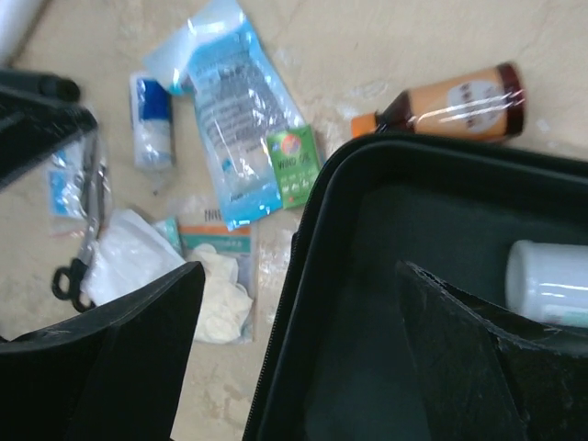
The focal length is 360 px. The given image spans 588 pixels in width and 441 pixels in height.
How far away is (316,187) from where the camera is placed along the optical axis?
185 mm

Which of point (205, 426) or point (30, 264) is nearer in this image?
point (205, 426)

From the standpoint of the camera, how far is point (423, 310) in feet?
0.369

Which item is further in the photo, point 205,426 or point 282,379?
point 205,426

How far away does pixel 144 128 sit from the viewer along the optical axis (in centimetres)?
30.0

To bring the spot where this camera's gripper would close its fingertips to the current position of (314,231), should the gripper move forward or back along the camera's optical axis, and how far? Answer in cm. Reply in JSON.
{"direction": "forward", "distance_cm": 4.3}

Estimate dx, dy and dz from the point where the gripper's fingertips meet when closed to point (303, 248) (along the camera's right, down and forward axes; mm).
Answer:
(3, -6, 44)

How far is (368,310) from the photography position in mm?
257

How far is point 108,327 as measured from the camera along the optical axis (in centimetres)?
7.9

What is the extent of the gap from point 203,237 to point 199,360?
10.6cm

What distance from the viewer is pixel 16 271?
0.393 m

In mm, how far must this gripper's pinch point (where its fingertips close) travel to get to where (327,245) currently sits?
69

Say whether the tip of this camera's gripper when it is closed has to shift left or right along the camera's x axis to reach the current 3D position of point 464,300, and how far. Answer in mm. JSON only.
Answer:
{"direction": "right", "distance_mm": 46}

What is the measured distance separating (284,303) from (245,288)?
0.104m

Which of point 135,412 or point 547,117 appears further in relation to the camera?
point 547,117

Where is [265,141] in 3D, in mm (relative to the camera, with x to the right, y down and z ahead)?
(-29, -68, 289)

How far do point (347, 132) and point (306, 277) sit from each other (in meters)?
0.125

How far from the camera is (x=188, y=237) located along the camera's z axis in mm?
314

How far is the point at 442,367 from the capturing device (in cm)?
9.8

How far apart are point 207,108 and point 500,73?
203mm

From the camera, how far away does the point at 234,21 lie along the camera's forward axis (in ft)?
0.955

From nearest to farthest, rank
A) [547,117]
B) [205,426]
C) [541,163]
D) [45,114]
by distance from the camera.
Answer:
1. [541,163]
2. [45,114]
3. [547,117]
4. [205,426]

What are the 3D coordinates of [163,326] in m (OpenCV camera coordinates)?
(-0.040, 0.029, 0.105)

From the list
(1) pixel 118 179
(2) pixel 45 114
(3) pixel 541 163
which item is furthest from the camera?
(1) pixel 118 179

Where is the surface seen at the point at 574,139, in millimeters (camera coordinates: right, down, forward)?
(169, -54, 221)

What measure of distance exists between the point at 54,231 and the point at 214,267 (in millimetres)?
202

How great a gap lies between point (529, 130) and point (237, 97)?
0.210 m
